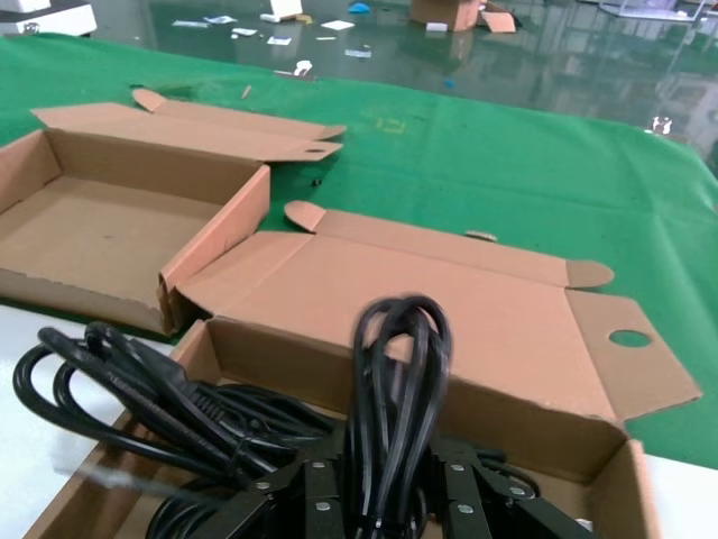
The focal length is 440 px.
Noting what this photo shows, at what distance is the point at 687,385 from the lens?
0.795 feet

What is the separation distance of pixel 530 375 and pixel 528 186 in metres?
0.331

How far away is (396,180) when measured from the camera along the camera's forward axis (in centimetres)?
51.6

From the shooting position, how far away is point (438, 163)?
0.554 metres

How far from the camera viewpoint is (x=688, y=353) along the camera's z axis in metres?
0.344

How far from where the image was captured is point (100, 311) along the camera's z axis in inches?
12.23

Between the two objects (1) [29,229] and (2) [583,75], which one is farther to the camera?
(2) [583,75]

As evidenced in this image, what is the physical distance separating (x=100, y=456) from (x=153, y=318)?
0.118m

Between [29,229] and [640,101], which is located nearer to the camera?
[29,229]

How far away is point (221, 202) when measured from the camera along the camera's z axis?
453 millimetres

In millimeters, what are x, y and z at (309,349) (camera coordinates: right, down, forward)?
(-31, 46, 262)

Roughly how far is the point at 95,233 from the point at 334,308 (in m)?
0.258

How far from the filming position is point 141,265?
37.6 cm

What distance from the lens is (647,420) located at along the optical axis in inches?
11.63

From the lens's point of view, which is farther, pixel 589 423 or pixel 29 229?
pixel 29 229

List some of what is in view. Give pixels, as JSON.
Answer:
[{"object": "wide short lid", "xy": [451, 312]}]

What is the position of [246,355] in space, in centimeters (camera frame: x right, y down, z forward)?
(-7.3, 5.3, 27.9)

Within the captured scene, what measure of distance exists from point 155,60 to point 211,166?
0.480 metres
